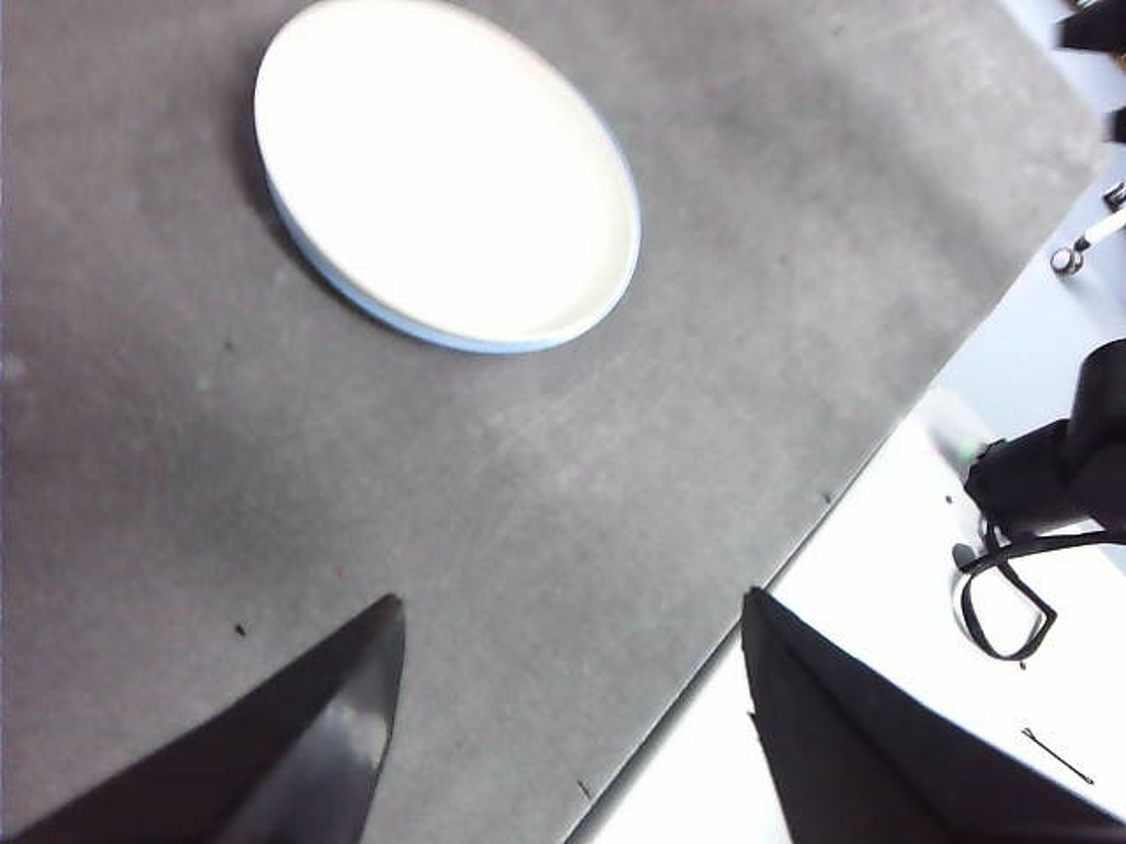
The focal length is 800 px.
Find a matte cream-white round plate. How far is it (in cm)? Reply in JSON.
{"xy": [447, 180], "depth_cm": 43.5}
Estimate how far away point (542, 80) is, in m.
0.48
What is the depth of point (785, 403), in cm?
48.6
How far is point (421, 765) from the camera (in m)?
0.33
